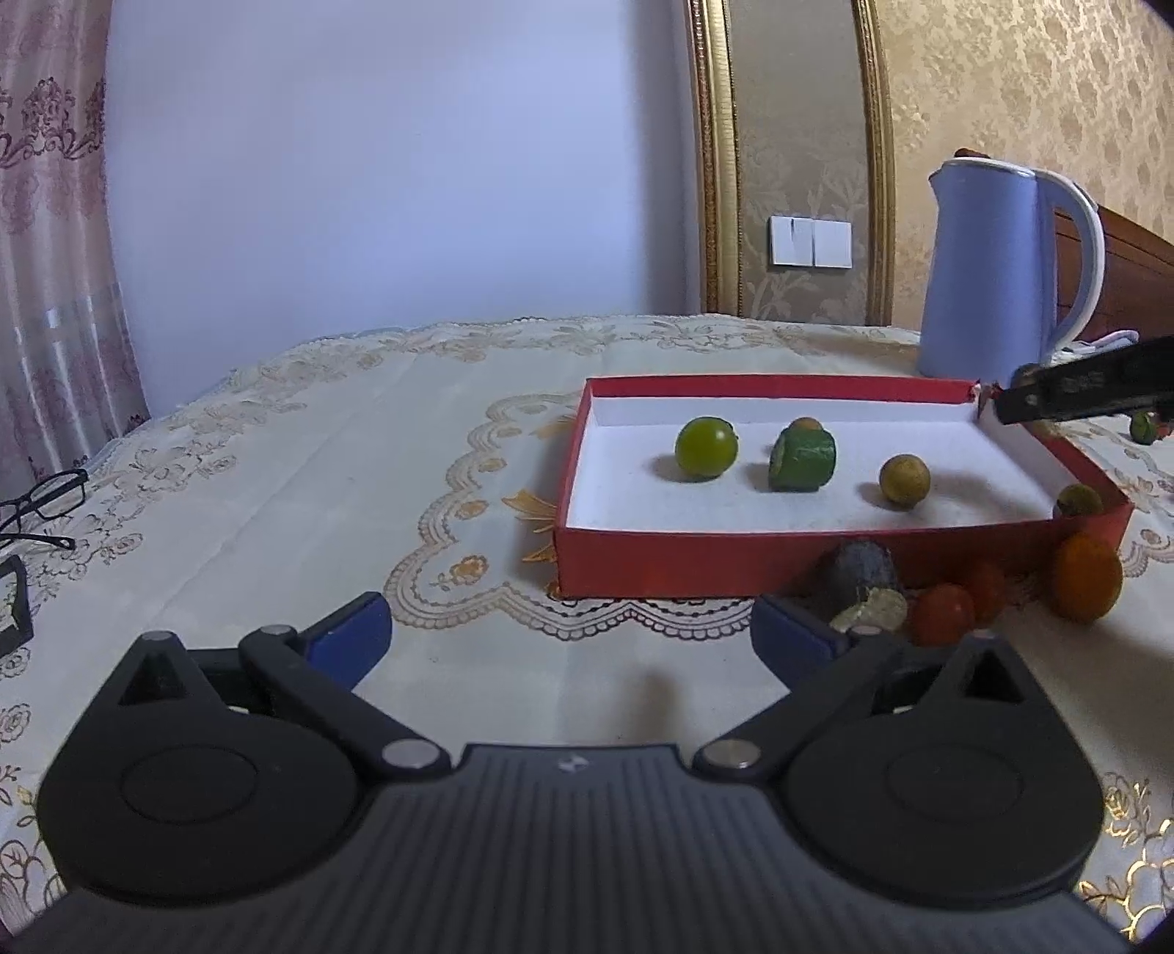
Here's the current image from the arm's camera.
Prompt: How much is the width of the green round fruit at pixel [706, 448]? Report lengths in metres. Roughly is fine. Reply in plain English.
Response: Roughly 0.04 meters.

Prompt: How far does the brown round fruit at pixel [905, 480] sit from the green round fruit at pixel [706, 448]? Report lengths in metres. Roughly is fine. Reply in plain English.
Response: Somewhere around 0.11 meters.

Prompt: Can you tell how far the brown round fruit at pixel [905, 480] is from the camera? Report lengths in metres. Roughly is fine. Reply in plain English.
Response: About 0.25 meters from the camera.

